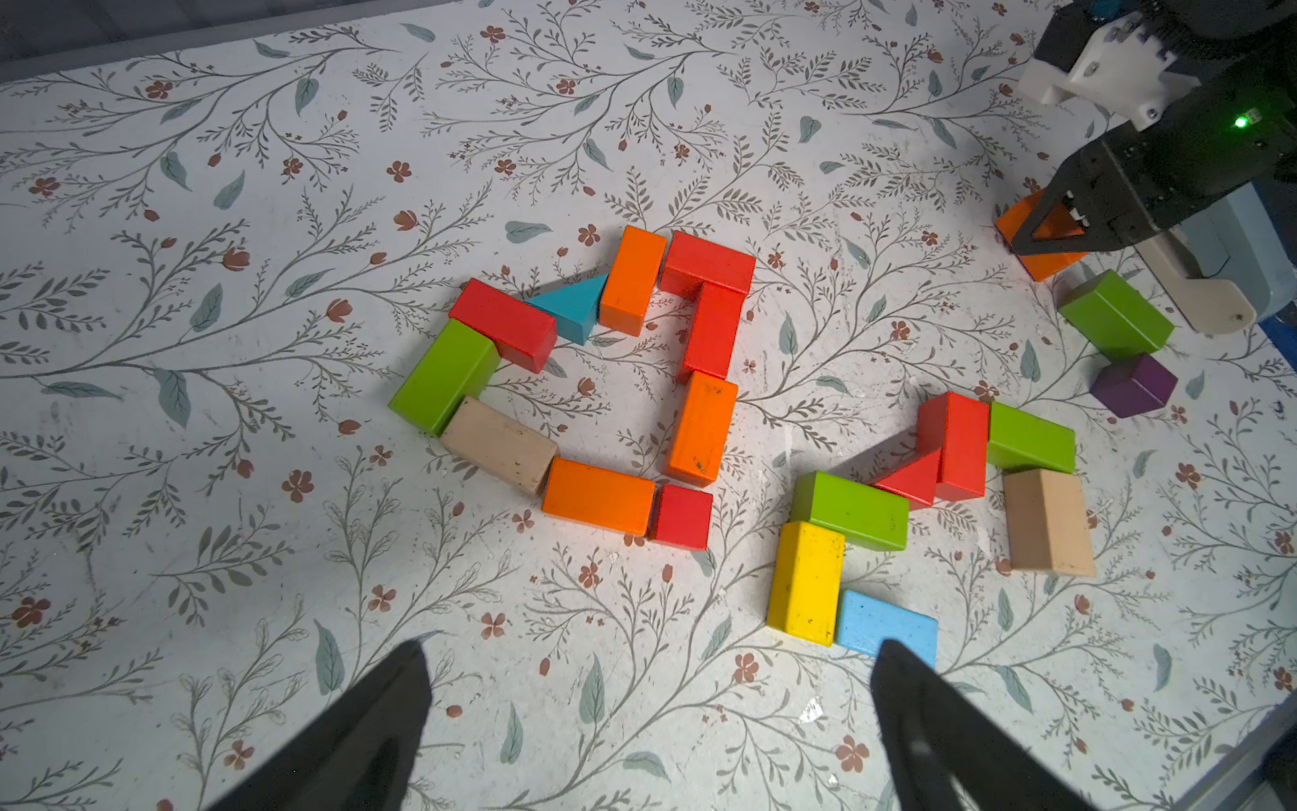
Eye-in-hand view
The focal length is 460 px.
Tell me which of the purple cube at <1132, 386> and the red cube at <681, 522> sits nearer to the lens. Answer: The red cube
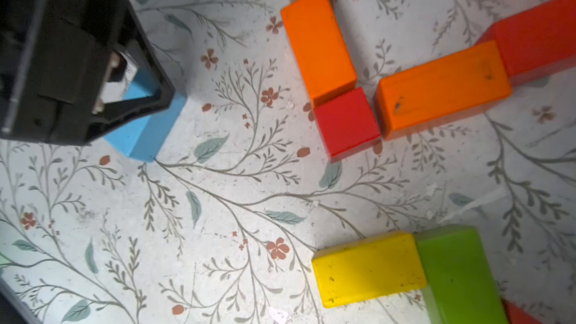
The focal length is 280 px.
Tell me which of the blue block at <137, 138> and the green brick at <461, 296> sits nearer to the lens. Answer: The green brick
